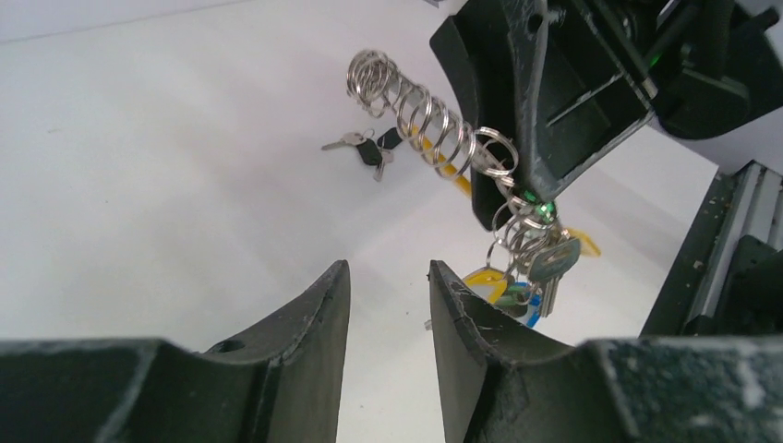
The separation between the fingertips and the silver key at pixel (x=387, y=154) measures 31 cm.
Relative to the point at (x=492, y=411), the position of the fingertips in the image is higher.
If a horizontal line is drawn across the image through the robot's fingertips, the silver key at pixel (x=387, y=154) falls above it.
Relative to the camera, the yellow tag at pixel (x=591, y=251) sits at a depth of 41 cm.
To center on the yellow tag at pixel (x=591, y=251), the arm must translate right.
